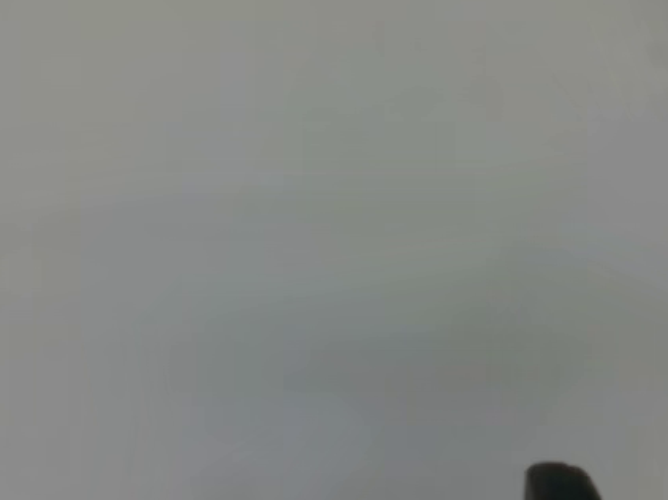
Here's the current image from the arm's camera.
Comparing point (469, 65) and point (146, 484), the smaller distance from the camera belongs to point (146, 484).
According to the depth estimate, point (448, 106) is 57 cm from the camera.
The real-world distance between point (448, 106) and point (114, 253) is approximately 21 cm.
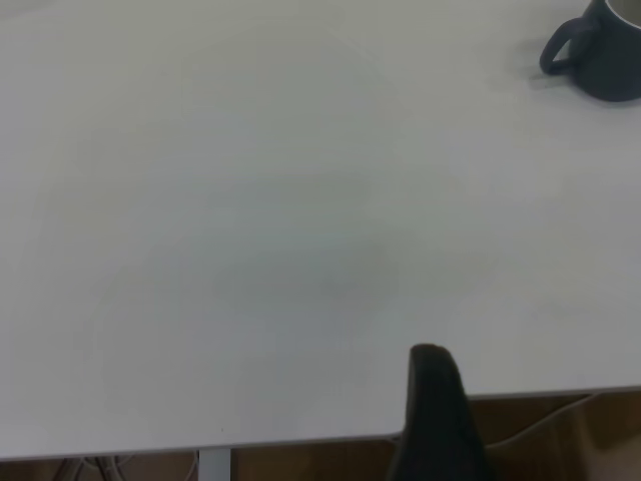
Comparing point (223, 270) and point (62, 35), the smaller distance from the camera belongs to point (223, 270).
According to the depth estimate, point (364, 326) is 48 cm from the camera.
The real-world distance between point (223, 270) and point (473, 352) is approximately 21 cm.
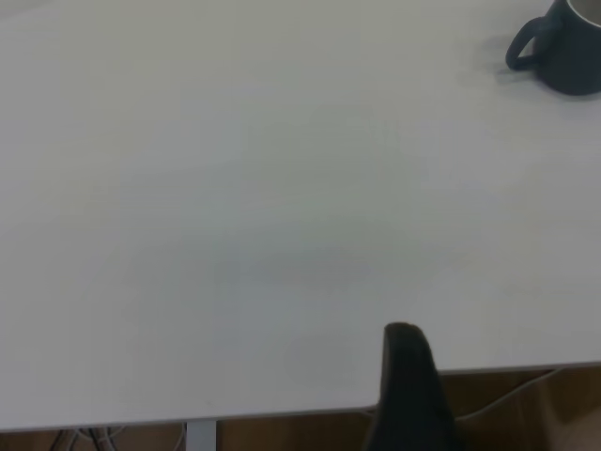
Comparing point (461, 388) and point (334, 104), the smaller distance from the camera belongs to point (334, 104).
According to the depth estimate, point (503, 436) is 115 cm from the camera.
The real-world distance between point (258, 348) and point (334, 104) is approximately 25 cm.
